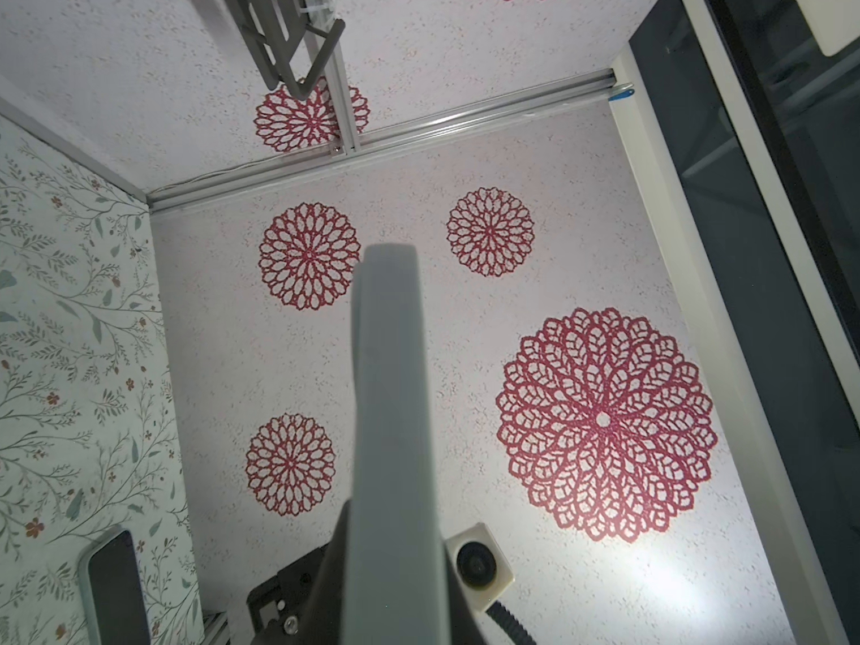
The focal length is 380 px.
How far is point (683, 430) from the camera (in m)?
0.679
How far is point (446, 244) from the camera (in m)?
0.751
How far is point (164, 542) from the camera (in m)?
0.572
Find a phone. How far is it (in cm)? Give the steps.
Position in the image: (110, 608)
Edge pixels: (82, 594), (140, 584)
Size in pixels = √((140 - 82)² + (594 - 584)²) = 59 px
Actual size ≈ 7.1 cm
Distance from the camera = focal length · actual size / size in pixels = 380 · 7.1 / 59 = 45.7 cm
